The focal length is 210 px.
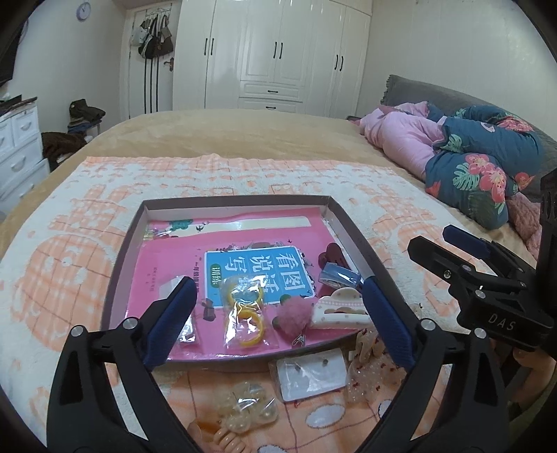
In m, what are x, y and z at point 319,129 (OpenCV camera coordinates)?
(0.225, -0.509, 1.085)

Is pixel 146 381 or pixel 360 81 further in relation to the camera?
pixel 360 81

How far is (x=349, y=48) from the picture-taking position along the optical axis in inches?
76.32

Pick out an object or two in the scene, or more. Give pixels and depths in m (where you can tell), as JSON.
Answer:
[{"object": "clear earring packet", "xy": [310, 378]}, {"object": "pink pompom", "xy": [291, 315], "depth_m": 0.177}, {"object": "tray", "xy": [352, 240], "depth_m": 0.292}]

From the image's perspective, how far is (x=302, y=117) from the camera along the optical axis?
137.7cm

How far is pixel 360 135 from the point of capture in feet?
3.937

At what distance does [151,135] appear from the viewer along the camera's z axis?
700mm

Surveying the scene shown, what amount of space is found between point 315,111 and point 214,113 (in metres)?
1.692

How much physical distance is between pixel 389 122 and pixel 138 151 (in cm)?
95.5

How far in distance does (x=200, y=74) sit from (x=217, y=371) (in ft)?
8.541

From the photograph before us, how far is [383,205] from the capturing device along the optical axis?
416 mm

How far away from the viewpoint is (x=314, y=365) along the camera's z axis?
154 mm

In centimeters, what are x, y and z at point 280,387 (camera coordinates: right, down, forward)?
(0.2, 13.5, 13.7)

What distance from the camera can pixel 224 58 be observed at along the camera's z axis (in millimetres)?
1824

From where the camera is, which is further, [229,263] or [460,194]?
[460,194]

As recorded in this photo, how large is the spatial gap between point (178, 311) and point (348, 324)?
15.9 cm

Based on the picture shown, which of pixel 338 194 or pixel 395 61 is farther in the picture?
pixel 395 61

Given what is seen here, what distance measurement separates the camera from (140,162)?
0.460m
